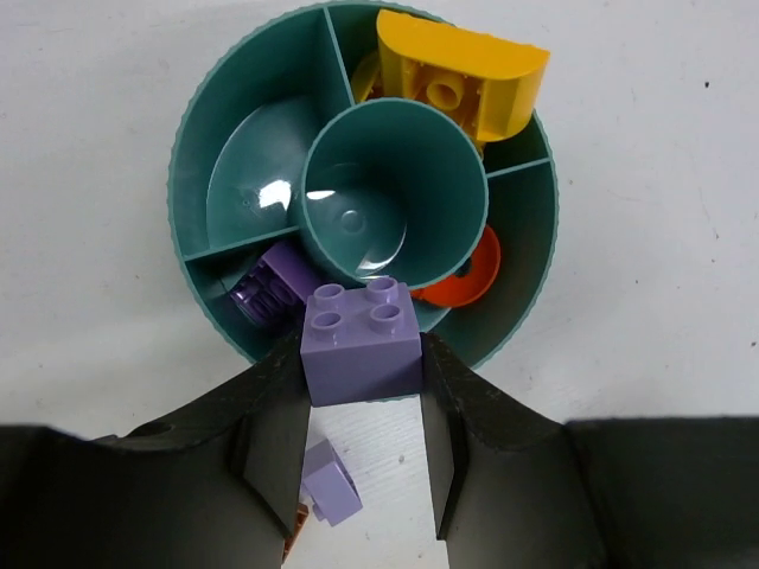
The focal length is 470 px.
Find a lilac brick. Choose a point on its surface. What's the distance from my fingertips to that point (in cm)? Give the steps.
Where the fingertips would meet: at (364, 341), depth ~ 14.9 cm
Lilac brick: at (356, 321), depth ~ 13.4 cm
Ahead = object depth - fingertip depth = 13.4 - 14.9 = -1.5 cm
Right of the fingertips ~ -0.2 cm
Down from the fingertips ~ -0.7 cm
Distance = sqrt(ahead**2 + right**2 + down**2) = sqrt((-1.5)**2 + (-0.2)**2 + (-0.7)**2) = 1.7 cm
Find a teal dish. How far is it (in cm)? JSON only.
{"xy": [190, 154], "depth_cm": 17.4}
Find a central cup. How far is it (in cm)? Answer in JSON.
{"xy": [391, 190], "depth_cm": 22.8}
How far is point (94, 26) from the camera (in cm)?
23.2
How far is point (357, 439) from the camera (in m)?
0.275
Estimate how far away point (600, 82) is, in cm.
29.9
